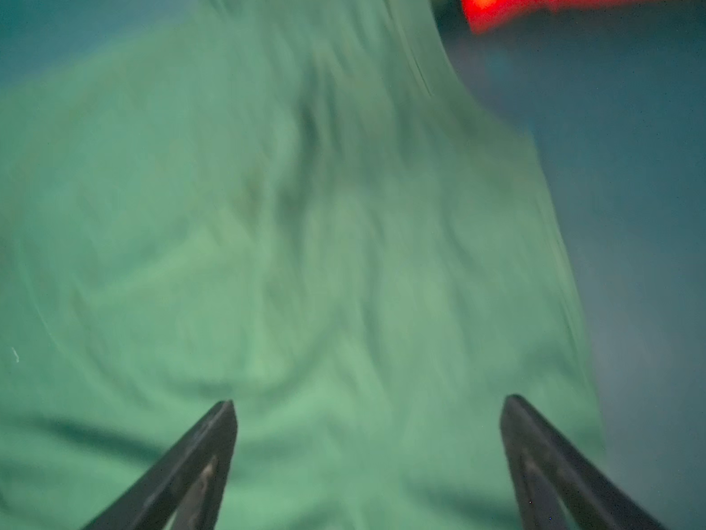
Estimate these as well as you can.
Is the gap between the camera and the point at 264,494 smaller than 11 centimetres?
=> No.
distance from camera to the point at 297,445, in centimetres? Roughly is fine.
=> 27 centimetres.
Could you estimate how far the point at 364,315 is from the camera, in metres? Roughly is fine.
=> 0.25 metres.
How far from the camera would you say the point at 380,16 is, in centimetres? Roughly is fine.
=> 24 centimetres.
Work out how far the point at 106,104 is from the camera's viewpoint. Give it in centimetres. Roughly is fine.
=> 29 centimetres.
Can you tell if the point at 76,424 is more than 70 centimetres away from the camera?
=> No.
